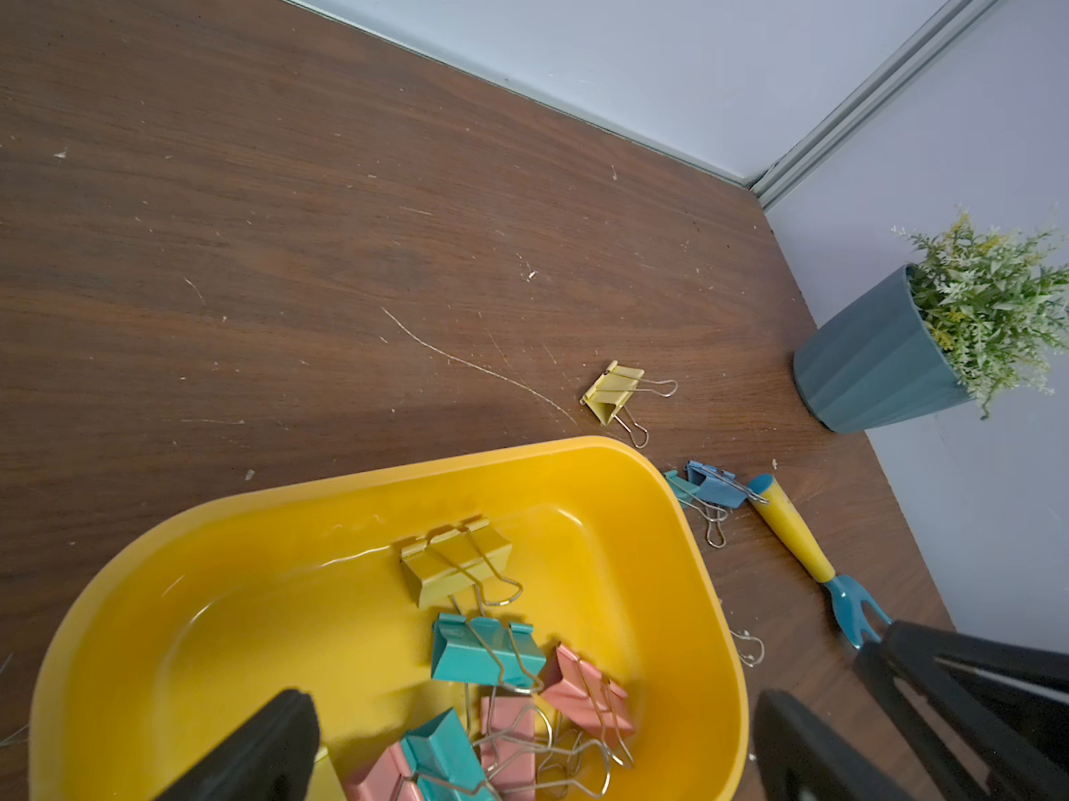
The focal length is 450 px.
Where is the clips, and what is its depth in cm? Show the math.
Pixel: (486, 649)
Edges: (433, 644), (546, 661)
Size in the image = sqrt((546 - 433)**2 + (661 - 644)**2) = 114 px
Actual size ~ 5.5 cm
Distance from the camera = focal length * actual size / size in the image = 450 * 5.5 / 114 = 21.7 cm
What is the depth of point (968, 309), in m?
0.382
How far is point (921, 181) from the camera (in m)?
0.528
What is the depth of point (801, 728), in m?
0.078
